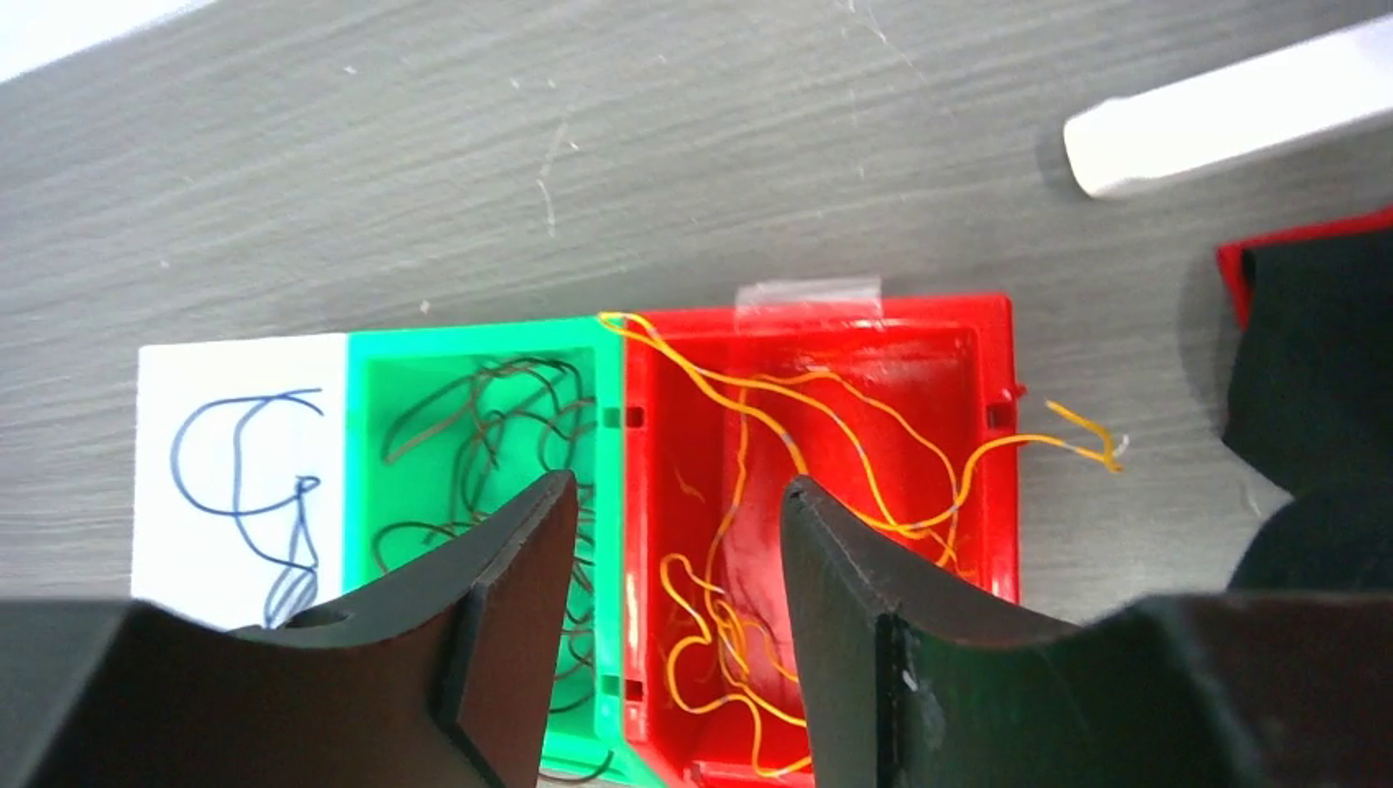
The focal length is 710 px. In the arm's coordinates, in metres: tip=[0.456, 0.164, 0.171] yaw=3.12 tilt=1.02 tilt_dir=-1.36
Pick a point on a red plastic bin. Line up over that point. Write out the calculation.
Red plastic bin: pixel (940, 335)
Where the gripper would land: (809, 483)
Error right in the image ≈ 0.054 m
Error up in the image ≈ 0.044 m
Image right, in the arm's axes = (cos(yaw), sin(yaw)) = (cos(3.12), sin(3.12)) = (-1.000, 0.022)
Image up, in the arm's axes = (-sin(yaw), cos(yaw)) = (-0.022, -1.000)
Move = error right × image right + error up × image up = 0.054 × (-1.000, 0.022) + 0.044 × (-0.022, -1.000) = (-0.055, -0.043) m
New position = tip + move = (0.456, 0.164) + (-0.055, -0.043) = (0.401, 0.121) m
Distance to move = √((-0.055)² + (-0.043)²) = 0.070 m
Lined up to begin with (within 0.02 m)? 0.070 ≥ 0.02, so no
